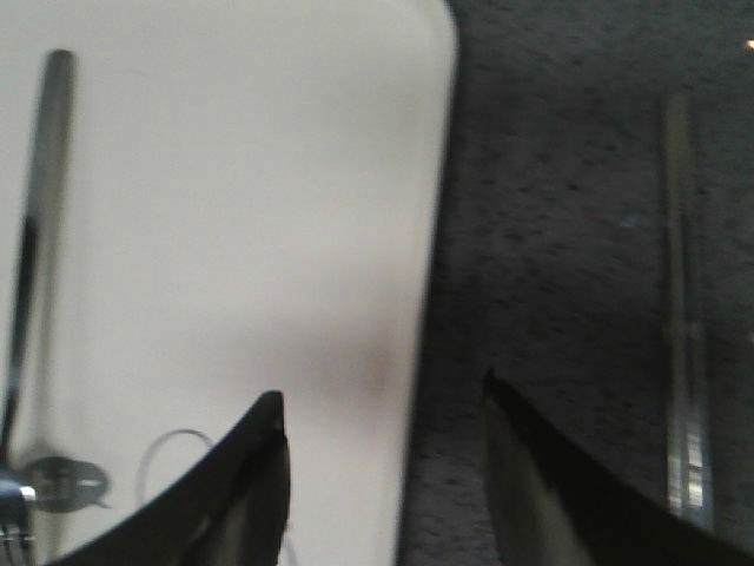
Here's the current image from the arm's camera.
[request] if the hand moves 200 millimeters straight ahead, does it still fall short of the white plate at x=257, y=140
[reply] No
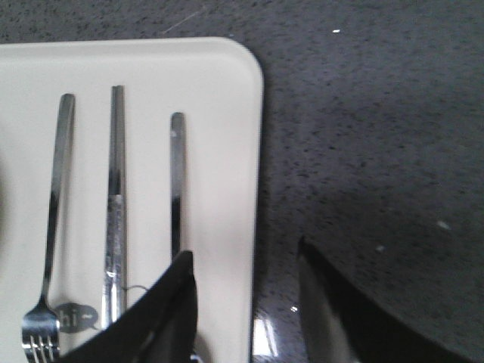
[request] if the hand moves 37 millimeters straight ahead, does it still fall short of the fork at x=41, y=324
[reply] Yes
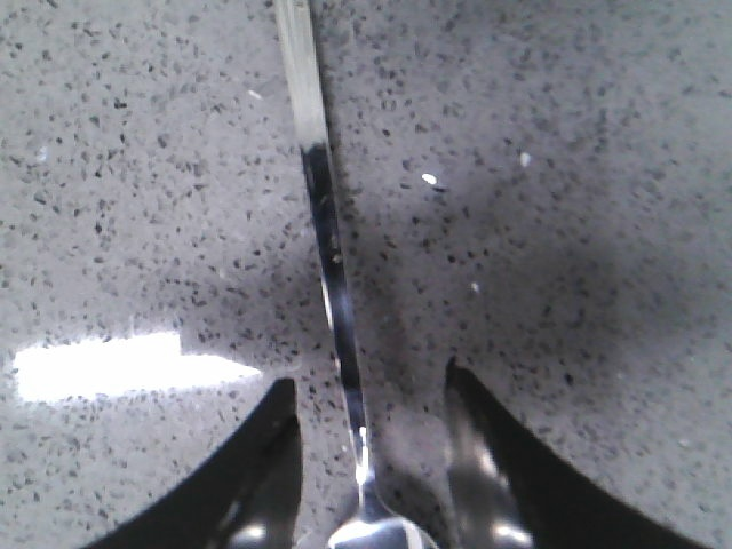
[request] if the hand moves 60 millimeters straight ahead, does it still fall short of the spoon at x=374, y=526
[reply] No
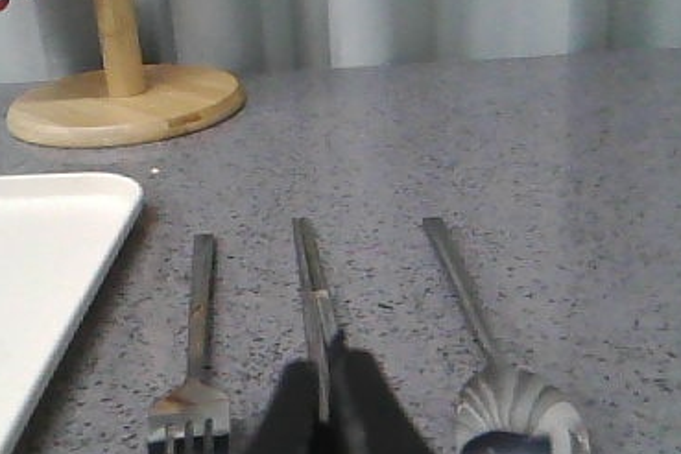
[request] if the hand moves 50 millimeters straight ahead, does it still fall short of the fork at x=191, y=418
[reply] Yes
